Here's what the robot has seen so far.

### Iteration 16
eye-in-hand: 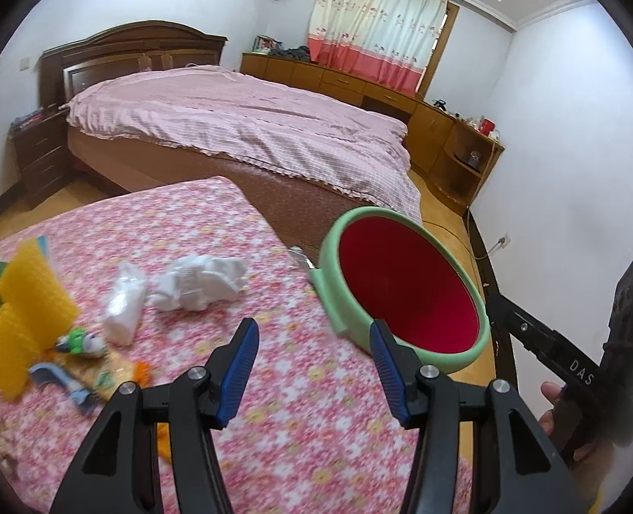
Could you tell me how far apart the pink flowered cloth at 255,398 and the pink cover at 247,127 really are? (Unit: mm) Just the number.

803

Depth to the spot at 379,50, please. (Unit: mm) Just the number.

2243

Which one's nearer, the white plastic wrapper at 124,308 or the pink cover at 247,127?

white plastic wrapper


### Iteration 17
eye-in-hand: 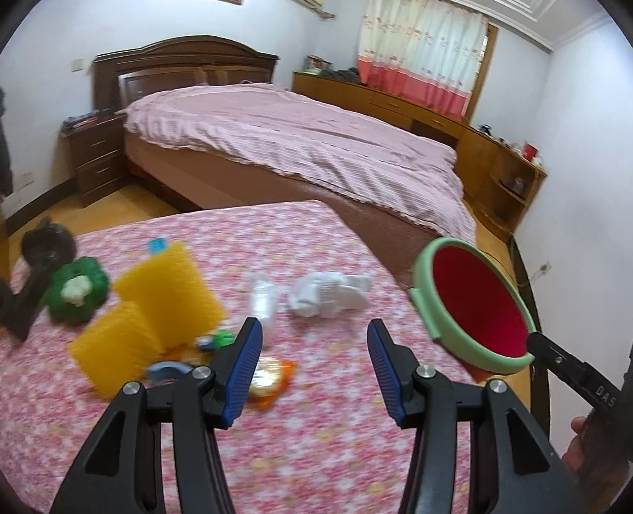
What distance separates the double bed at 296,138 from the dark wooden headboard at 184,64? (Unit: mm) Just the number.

1567

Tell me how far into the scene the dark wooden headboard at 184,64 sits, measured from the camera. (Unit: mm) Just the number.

1408

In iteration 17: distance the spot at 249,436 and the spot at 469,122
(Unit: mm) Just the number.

3452

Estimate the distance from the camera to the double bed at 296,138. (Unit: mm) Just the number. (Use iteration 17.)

923

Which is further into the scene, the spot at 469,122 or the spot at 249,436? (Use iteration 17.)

spot at 469,122

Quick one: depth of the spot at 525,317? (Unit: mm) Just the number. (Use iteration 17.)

315

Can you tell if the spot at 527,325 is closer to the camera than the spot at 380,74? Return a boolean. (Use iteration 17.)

True

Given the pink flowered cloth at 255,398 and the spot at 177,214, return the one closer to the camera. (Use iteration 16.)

pink flowered cloth at 255,398

